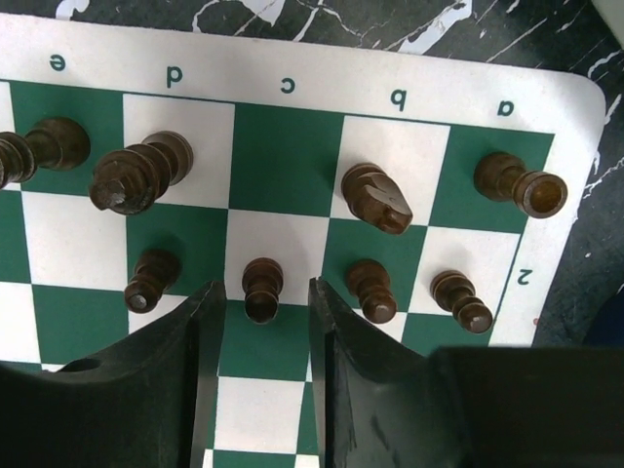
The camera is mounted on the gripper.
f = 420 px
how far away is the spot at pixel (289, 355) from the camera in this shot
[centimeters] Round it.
That's 17 cm.
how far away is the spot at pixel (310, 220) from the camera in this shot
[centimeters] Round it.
That's 16 cm.
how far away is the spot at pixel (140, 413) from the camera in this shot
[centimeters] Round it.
That's 6 cm.
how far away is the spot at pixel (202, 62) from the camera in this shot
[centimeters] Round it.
That's 14 cm.
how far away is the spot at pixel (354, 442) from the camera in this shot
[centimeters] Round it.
That's 6 cm.
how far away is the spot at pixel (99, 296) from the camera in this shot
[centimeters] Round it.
That's 16 cm.
